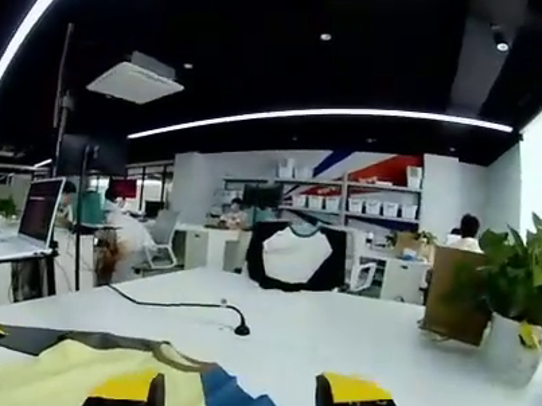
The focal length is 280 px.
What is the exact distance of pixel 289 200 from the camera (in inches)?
221.85

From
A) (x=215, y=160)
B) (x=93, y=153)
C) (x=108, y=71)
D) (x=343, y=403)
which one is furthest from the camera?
(x=215, y=160)

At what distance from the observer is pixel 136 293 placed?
0.794 metres

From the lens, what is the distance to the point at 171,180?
690.8 cm

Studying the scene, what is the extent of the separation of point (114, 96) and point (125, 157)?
67.43 inches

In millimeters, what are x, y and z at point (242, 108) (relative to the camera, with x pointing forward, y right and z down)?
(4444, -427, -1559)

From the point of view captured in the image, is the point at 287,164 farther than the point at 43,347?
Yes

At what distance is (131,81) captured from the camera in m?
2.856

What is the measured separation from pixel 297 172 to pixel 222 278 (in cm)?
477.8

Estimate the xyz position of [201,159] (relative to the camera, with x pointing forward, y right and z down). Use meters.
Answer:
(6.605, -1.643, -1.074)

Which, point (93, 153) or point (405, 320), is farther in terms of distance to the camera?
point (93, 153)

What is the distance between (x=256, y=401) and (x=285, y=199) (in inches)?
211.33

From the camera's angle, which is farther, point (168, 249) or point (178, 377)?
point (168, 249)

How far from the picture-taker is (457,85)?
2627mm

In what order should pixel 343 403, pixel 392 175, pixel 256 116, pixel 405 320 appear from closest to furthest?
pixel 343 403 < pixel 405 320 < pixel 256 116 < pixel 392 175

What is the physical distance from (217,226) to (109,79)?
112.96 inches

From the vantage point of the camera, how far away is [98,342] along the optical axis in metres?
0.421

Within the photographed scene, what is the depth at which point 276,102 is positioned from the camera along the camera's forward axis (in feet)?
13.905

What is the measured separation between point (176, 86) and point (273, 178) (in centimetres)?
309.8

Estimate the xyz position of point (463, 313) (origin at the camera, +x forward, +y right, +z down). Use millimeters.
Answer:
(623, 557, 282)

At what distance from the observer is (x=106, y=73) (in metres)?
2.603

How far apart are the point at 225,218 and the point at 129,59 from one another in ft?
10.036

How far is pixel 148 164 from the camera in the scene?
709.3 cm
